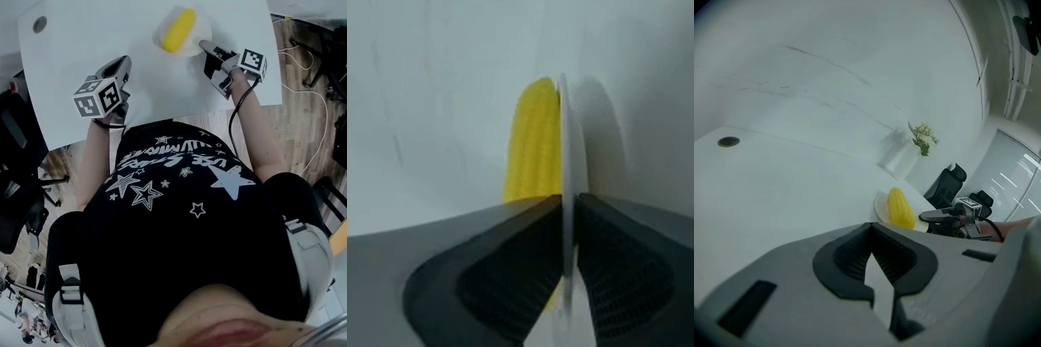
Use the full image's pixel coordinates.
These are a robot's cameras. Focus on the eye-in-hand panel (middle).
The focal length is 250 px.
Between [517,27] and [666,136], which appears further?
[517,27]

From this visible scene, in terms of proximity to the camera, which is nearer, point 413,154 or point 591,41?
point 591,41

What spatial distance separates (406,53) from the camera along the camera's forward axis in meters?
0.43

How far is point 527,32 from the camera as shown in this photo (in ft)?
1.30

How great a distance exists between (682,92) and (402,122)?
1.955ft

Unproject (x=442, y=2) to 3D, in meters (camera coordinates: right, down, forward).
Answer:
(-0.141, -0.264, 0.354)

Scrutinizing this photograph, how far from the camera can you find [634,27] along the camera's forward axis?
101mm

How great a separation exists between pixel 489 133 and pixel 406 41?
263 millimetres

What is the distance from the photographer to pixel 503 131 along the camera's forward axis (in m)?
0.59

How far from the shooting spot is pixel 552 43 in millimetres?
289

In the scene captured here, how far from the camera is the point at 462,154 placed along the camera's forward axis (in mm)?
650

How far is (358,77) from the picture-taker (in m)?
0.47

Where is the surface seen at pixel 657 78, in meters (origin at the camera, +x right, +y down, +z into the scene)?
(0.054, -0.035, 0.087)

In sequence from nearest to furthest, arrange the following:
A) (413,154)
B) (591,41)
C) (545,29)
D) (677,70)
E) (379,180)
(677,70)
(591,41)
(545,29)
(413,154)
(379,180)

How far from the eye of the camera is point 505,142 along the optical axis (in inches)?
24.29

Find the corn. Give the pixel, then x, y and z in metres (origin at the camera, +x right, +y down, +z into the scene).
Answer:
(532, 141), at (0.007, -0.019, 0.158)

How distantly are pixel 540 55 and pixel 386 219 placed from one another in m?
0.83

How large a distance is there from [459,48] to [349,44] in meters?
0.22
